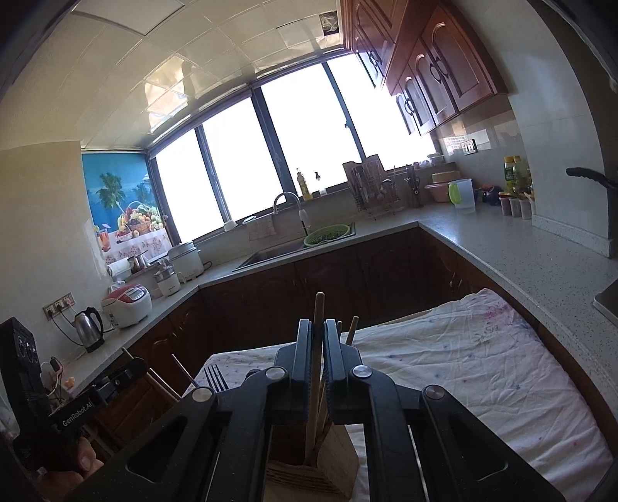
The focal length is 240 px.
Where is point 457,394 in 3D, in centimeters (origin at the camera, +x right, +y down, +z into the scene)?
(21.5, 19.3, 26.9)

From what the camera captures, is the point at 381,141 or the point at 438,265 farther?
the point at 381,141

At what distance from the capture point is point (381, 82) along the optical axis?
4.026 ft

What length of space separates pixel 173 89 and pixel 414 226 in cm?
198.2

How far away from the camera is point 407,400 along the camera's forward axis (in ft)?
0.21

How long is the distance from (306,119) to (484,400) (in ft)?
6.75

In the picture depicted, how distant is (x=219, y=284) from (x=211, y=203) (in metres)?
1.00

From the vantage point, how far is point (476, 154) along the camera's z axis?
1083 millimetres

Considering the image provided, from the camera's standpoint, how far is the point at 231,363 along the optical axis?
562 millimetres

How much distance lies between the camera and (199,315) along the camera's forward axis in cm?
140.1

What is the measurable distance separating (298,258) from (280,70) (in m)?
1.69

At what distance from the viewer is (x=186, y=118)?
5.773 ft

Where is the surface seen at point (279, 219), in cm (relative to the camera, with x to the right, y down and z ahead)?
(-26.5, -35.1, 179.6)

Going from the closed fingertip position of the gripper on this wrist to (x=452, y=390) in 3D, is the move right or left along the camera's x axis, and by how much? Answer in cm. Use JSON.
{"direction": "right", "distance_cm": 21.0}

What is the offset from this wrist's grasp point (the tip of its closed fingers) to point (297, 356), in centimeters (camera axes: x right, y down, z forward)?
(-0.7, -0.1, -4.2)

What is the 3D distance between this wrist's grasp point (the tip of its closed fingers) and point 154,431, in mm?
98

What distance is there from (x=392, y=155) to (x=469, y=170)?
2.122 feet

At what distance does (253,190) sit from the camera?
1.97m

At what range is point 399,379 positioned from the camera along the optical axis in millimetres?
352

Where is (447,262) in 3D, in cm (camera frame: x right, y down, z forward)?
(52.5, -1.1, 83.4)

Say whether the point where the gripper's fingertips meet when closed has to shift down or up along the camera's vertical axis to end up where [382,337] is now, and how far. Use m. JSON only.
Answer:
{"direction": "down", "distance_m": 0.115}

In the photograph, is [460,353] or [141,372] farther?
[460,353]

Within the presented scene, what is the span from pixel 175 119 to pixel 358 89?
1738 millimetres

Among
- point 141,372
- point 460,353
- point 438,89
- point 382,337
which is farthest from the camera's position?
point 438,89

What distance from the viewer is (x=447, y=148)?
1.49m

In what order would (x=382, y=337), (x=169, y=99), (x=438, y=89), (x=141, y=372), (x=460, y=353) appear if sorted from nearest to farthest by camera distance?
(x=141, y=372)
(x=460, y=353)
(x=382, y=337)
(x=438, y=89)
(x=169, y=99)

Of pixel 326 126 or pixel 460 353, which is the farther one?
pixel 326 126
